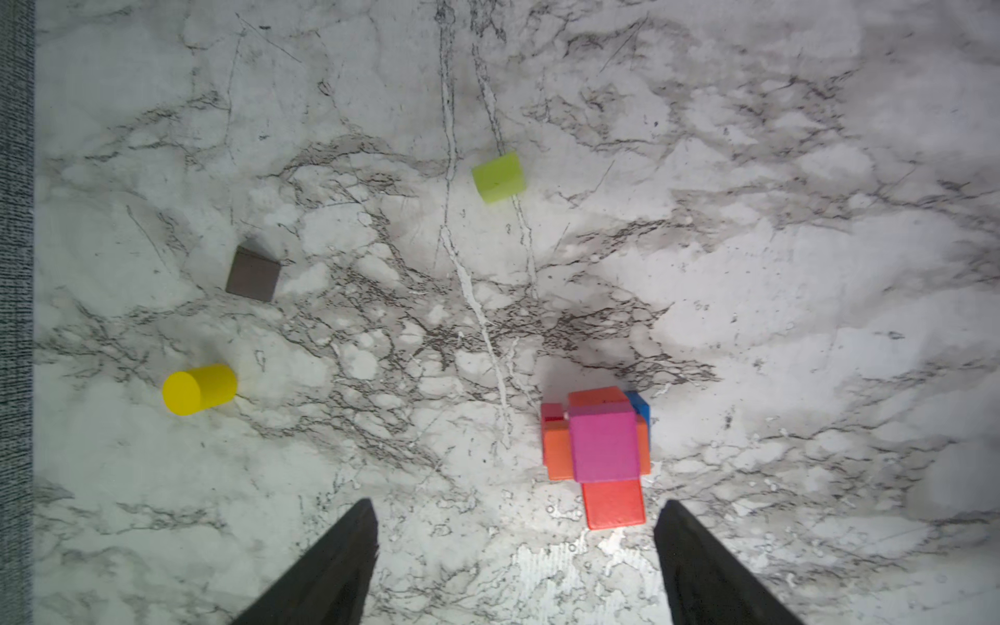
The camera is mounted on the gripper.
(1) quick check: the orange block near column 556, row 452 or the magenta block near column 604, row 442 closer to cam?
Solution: magenta block
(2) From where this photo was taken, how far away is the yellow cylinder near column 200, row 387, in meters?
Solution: 0.245
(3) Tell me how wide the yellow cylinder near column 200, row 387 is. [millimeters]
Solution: 29
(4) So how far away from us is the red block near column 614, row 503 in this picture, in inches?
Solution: 6.7
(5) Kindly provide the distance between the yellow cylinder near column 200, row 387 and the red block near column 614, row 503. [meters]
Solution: 0.283
